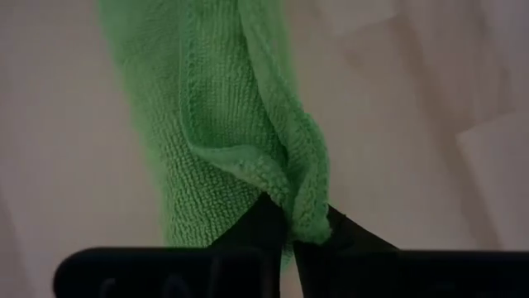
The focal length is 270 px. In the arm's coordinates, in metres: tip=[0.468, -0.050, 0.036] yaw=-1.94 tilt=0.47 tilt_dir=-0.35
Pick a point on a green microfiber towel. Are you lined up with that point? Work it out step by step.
Green microfiber towel: at (261, 132)
Where the gripper would land: (286, 195)
Offset right in the image ≈ -0.012 m
Offset up in the image ≈ 0.029 m
Image right, in the arm's axes = (cos(yaw), sin(yaw)) = (cos(-1.94), sin(-1.94)) = (-0.361, -0.933)
Image up, in the arm's axes = (-sin(yaw), cos(yaw)) = (0.933, -0.361)
Move = offset right × image right + offset up × image up = -0.012 × (-0.361, -0.933) + 0.029 × (0.933, -0.361) = (0.031, 0.001) m
Goal = tip + move = (0.468, -0.050) + (0.031, 0.001) = (0.499, -0.049) m
Length of the move = √(0.031² + 0.001²) = 0.031 m
Lined up (within 0.02 m)? 0.031 ≥ 0.02, so no
